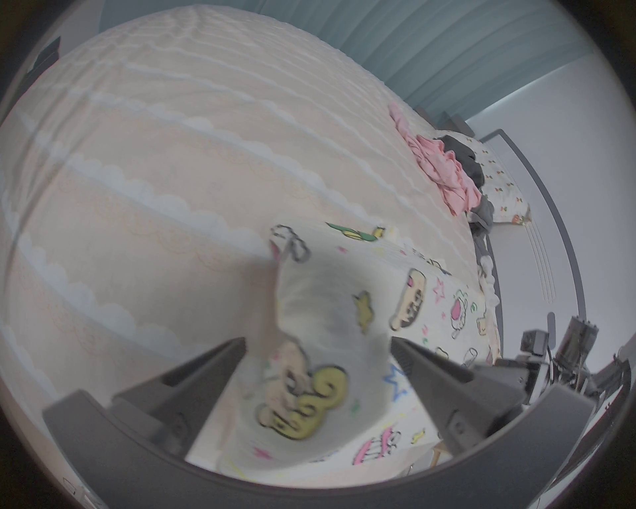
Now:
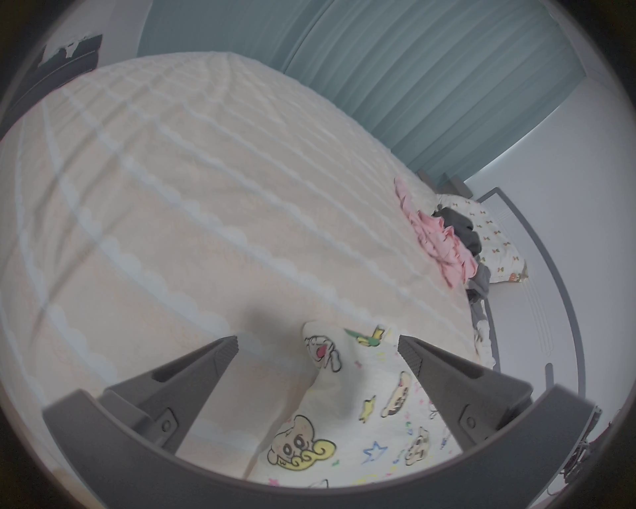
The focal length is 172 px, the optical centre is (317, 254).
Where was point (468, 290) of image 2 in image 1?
[471, 223]
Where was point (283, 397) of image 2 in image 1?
[257, 294]
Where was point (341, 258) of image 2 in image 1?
[327, 151]
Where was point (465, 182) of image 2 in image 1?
[466, 122]
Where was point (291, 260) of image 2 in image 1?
[265, 145]
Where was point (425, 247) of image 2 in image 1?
[425, 169]
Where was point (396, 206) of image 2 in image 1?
[390, 126]
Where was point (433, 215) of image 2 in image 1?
[432, 139]
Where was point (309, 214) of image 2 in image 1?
[287, 110]
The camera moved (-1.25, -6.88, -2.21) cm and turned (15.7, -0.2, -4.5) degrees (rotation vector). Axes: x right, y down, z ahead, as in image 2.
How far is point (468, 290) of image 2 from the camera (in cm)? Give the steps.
In image 1: (471, 223)
Lens distortion: too large to triangulate
Depth ≈ 50.5 cm
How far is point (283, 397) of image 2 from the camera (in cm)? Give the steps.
In image 1: (257, 294)
Lens distortion: too large to triangulate
Depth ≈ 11.7 cm
